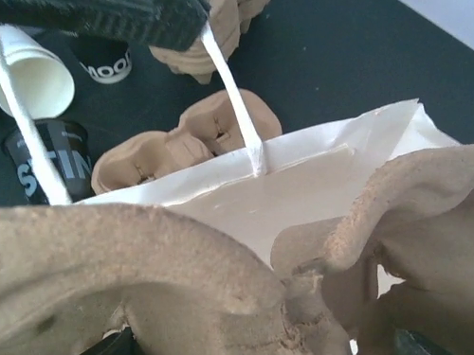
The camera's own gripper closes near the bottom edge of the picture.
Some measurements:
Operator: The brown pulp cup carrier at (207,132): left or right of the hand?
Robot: The answer is left.
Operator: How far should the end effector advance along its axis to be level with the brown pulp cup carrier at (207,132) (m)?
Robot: Roughly 0.389 m ahead of the tips.
